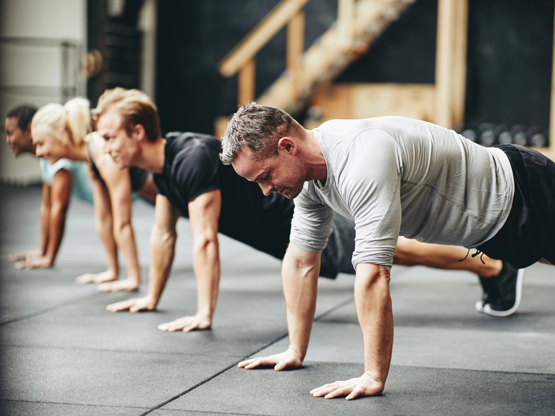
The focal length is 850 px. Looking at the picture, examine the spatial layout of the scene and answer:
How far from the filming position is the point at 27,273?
5.57 metres

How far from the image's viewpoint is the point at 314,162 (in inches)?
106

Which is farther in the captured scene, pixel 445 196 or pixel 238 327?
pixel 238 327

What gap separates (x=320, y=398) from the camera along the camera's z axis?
9.02ft

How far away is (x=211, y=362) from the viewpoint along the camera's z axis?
329 cm

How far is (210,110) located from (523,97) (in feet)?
16.6

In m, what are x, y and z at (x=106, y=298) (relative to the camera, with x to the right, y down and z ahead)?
(-0.96, 0.51, 4.75)

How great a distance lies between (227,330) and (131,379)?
96 centimetres

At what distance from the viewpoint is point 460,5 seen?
39.6ft

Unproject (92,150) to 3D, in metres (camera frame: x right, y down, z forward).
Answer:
(-1.03, -0.32, 4.73)

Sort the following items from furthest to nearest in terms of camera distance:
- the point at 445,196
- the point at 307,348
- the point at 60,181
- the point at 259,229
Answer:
1. the point at 60,181
2. the point at 259,229
3. the point at 307,348
4. the point at 445,196

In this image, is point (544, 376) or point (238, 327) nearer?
point (544, 376)

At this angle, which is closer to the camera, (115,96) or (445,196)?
(445,196)

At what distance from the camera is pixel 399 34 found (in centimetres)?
1294

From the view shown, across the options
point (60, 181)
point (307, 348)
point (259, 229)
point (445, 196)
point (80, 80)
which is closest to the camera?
point (445, 196)

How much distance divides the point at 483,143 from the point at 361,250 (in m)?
9.84

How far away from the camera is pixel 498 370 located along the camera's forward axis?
3175 millimetres

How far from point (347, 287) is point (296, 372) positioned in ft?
7.35

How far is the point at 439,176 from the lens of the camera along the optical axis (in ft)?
8.99

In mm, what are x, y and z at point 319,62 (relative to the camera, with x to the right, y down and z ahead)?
(629, -2162, 12530)

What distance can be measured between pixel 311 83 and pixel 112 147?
9017mm

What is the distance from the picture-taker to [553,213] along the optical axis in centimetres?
283

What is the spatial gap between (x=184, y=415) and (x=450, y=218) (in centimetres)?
107
